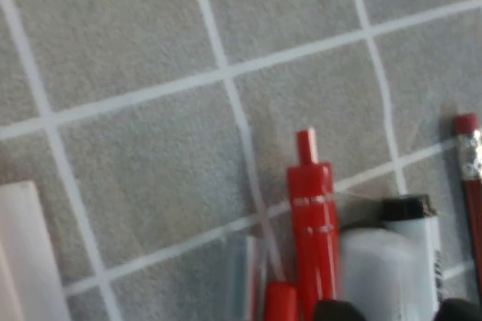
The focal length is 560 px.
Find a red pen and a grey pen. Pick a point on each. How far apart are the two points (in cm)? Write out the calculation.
Red pen: at (315, 223), depth ≈ 13.7 cm
Grey pen: at (241, 310), depth ≈ 13.9 cm
Gap in the image plane ≈ 2.8 cm
Depth gap = 13.9 - 13.7 = 0.2 cm
Total distance = √(gap in the image plane² + depth gap²) = √(2.8² + 0.2²) = 2.8 cm
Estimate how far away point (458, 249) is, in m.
0.166
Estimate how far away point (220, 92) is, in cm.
13.5
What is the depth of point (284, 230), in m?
0.145
